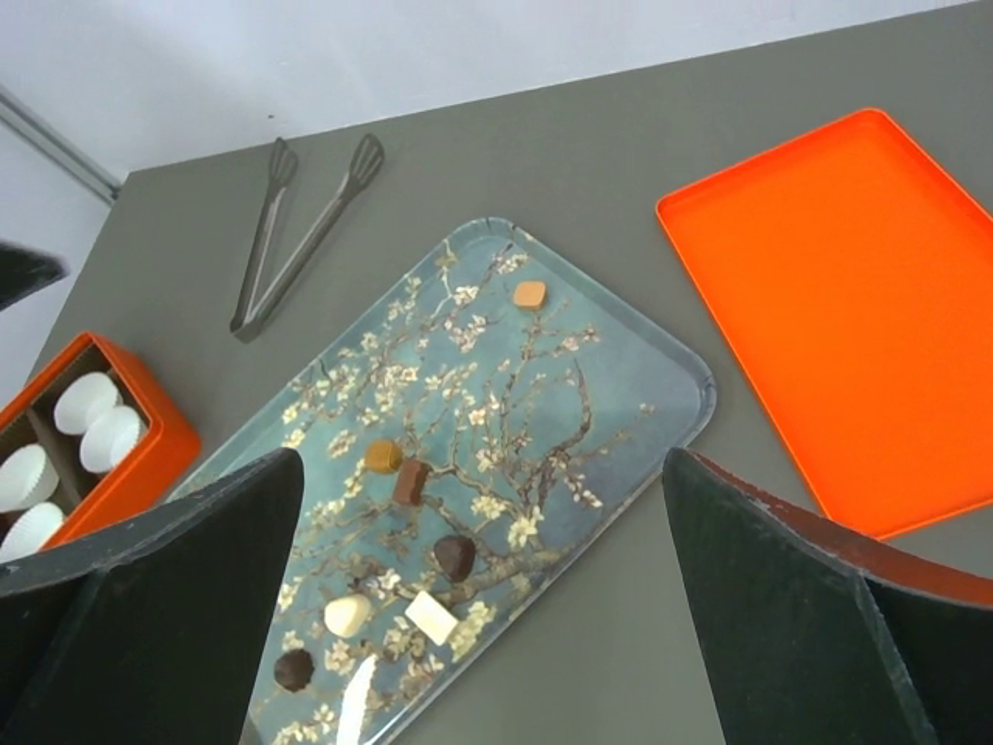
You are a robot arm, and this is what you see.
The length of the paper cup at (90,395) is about 7 cm.
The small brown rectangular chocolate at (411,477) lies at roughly 49 cm from the camera.
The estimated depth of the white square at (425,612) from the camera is 43 cm.
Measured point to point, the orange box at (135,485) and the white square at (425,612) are 33 cm apart.
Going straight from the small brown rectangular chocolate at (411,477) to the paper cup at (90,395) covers 42 cm.
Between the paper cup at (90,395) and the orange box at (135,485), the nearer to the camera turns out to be the orange box.
